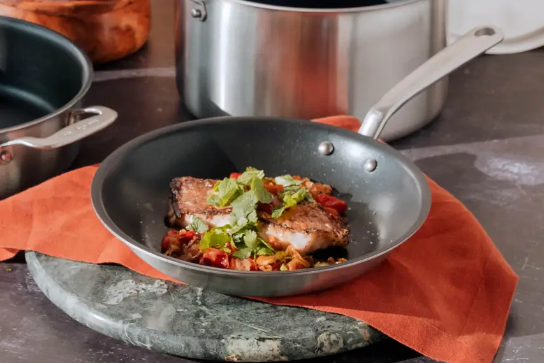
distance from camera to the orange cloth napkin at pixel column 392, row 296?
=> 140.6 cm
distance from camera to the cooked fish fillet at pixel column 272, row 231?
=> 144.3 cm
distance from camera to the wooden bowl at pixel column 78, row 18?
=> 181.9 cm
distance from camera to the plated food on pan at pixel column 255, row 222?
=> 144.0 cm
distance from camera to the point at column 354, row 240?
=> 149.3 cm
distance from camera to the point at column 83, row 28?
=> 182.3 cm
